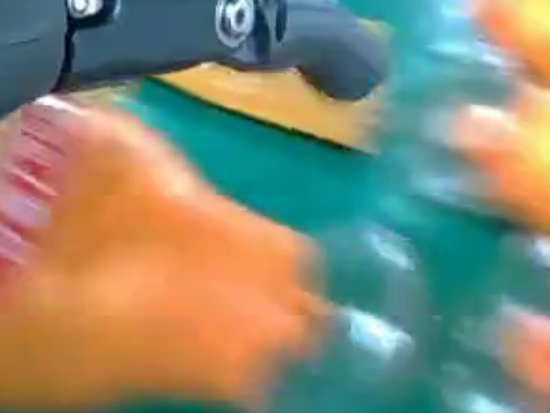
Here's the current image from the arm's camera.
Please tell me whether the spot at [421, 314] or the spot at [519, 398] is farther from the camera. Answer in JSON.
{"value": "spot at [421, 314]"}

For this image, determine the depth of the spot at [530, 404]. Measure in centimeters. Answer in JSON.
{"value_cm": 25.3}

what is distance of the spot at [470, 370] to the camera
Measure in centimeters. Answer in JSON.
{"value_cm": 27.2}

